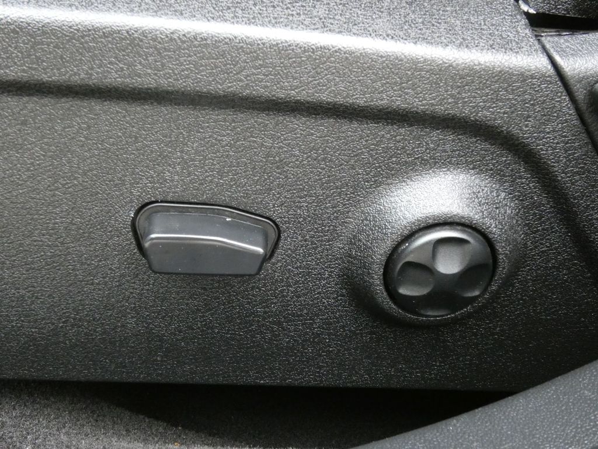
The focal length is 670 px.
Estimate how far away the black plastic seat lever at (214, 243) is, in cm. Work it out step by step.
Opposite edges: (135, 230), (278, 236)
Actual span ~ 5.7 cm
Span in the image = sqrt((278 - 135)**2 + (236 - 230)**2) = 143 px
Depth = focal length * actual span / span in the image = 670 * 5.7 / 143 = 26.7 cm
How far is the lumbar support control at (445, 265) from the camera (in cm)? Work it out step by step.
Opposite edges: (384, 270), (493, 270)
Actual span ~ 4.2 cm
Span in the image = 493 - 384 = 109 px
Depth = focal length * actual span / span in the image = 670 * 4.2 / 109 = 25.8 cm
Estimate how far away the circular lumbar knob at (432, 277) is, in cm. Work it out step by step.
Opposite edges: (384, 270), (493, 270)
Actual span ~ 4.2 cm
Span in the image = 493 - 384 = 109 px
Depth = focal length * actual span / span in the image = 670 * 4.2 / 109 = 25.8 cm
